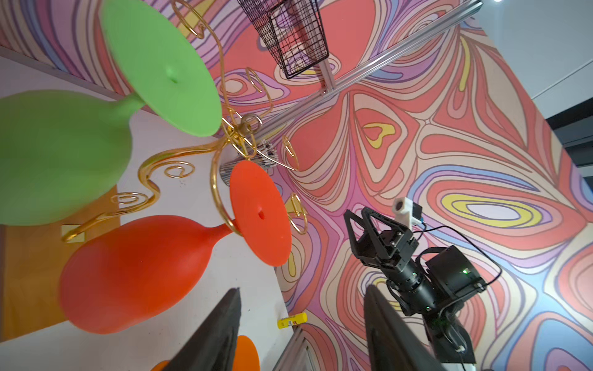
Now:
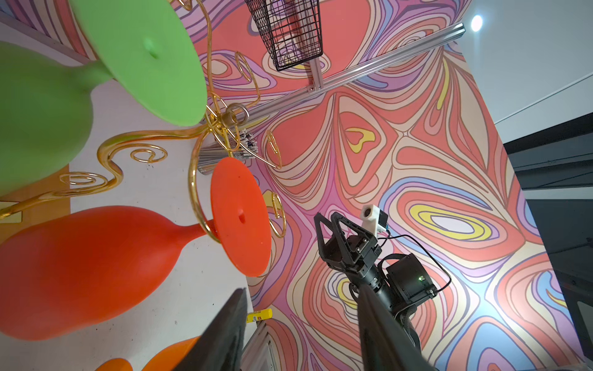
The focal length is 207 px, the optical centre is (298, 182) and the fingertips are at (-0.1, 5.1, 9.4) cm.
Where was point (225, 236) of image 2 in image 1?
[247, 232]
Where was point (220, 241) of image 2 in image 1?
[243, 236]
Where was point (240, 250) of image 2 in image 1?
[262, 244]
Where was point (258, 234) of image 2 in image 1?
[278, 228]
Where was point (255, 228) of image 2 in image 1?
[274, 223]
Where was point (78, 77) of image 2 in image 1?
[117, 109]
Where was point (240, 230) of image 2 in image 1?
[261, 226]
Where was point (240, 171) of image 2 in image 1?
[256, 172]
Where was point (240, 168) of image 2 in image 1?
[256, 170]
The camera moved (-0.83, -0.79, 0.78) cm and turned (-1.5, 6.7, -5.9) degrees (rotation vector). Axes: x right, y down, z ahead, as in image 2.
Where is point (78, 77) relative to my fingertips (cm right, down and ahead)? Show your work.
In image 1: (117, 109)
Lens distortion: small
Corrected for the turn = (117, 109) rotated by (1.5, -6.7, 5.9) degrees = (77, 72)
Shift in y = 72 - 77 = -5 px, too small to triangulate
Estimated depth ≈ 10.9 cm
Right of the camera ≈ -11.6 cm
Down from the camera ≈ -5.2 cm
Offset = (right, down, depth) - fingertips = (-11.6, -5.2, 10.9) - (-0.1, 5.1, 9.4) = (-11.5, -10.3, 1.5) cm
Between the fingers? no
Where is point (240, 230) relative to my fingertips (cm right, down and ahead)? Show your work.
In image 1: (261, 226)
Lens distortion: small
Corrected for the turn = (261, 226) rotated by (1.5, -6.7, 5.9) degrees = (231, 216)
Shift in y = 216 - 230 = -14 px
Pixels from centre = 216 - 182 = 34 px
Depth = (focal length · move down - pixels from centre · move ahead) / shift = (207 · (-0.79) - 34 · 0.78) / (-14) = (-163.53 - 26.52) / (-14) = -190.05 / (-14) = 13.6 cm
Right of the camera ≈ -3.8 cm
Down from the camera ≈ 3.0 cm
Offset = (right, down, depth) - fingertips = (-3.8, 3.0, 13.6) - (-0.1, 5.1, 9.4) = (-3.7, -2.1, 4.2) cm
Between the fingers? no
